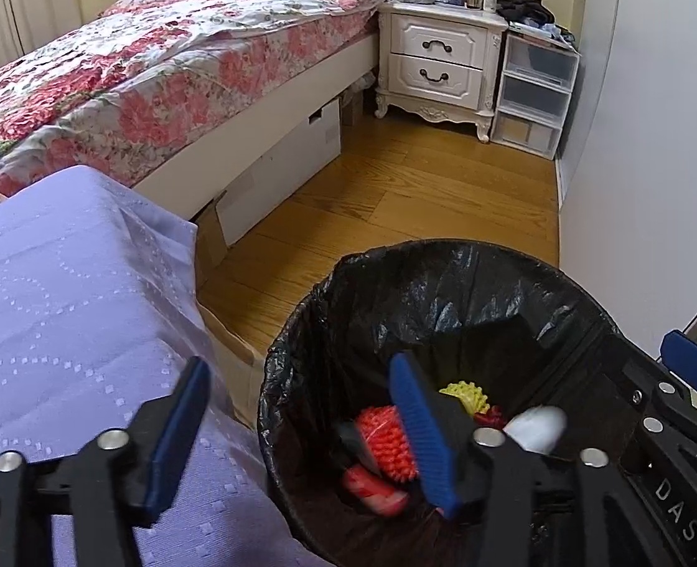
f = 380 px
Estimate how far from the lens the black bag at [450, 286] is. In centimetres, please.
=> 30.6 centimetres
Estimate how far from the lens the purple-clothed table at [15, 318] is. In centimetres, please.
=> 15.4 centimetres
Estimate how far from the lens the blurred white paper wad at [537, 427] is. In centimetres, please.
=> 26.8 centimetres
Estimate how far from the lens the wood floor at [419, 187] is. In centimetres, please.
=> 131.9 centimetres
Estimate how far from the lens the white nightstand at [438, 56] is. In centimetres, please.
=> 134.8 centimetres
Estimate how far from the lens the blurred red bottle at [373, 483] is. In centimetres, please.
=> 26.2 centimetres
